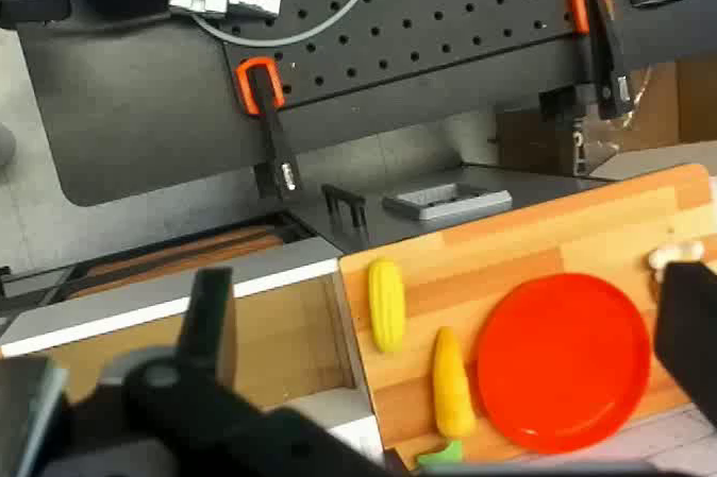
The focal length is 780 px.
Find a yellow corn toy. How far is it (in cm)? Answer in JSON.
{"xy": [386, 305], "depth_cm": 74.6}
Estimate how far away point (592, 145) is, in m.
1.070
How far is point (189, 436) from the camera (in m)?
0.098
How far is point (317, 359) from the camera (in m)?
0.863
